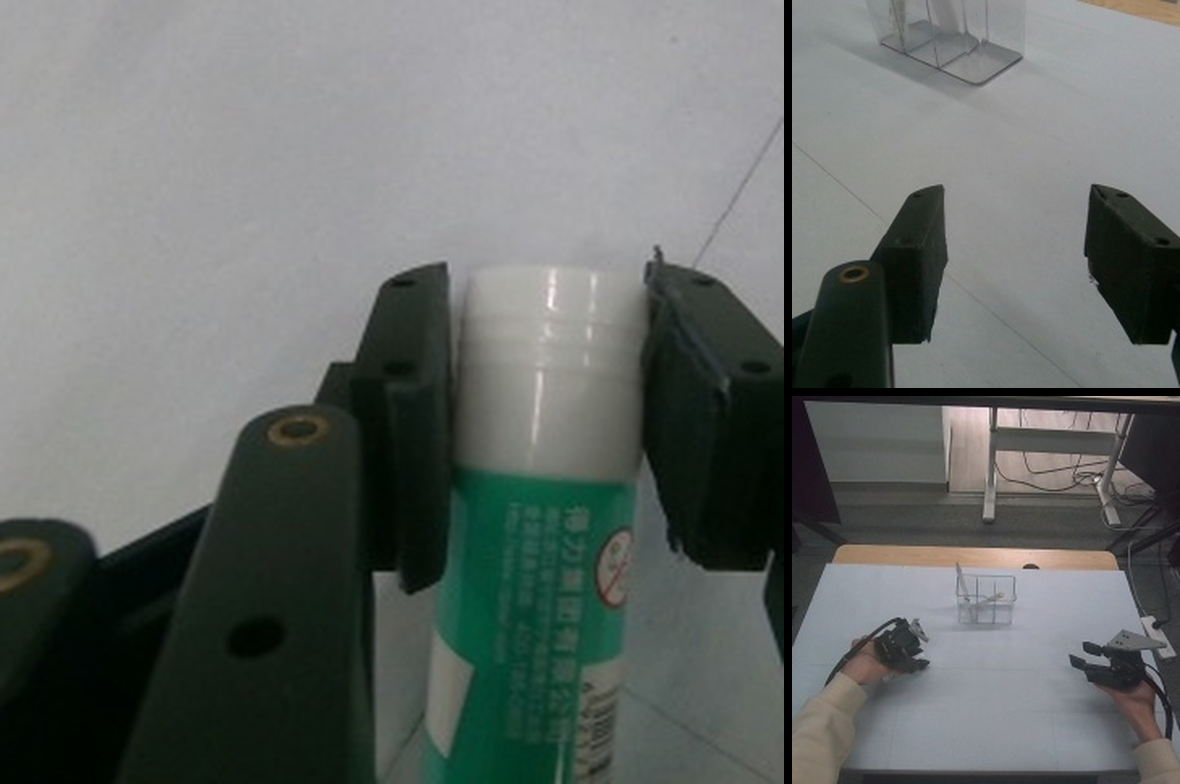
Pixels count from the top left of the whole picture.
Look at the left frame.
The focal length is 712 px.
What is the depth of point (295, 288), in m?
0.112
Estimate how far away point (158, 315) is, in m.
0.113
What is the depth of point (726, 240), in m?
0.110
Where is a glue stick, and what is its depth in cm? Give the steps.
Location: (547, 491)
Edges: (452, 520), (631, 536)
Span in pixels = sqrt((631 - 452)^2 + (536 - 520)^2) = 180 px
Real span ≈ 2.1 cm
Depth = focal length * real span / span in pixels = 712 * 2.1 / 180 = 8.3 cm
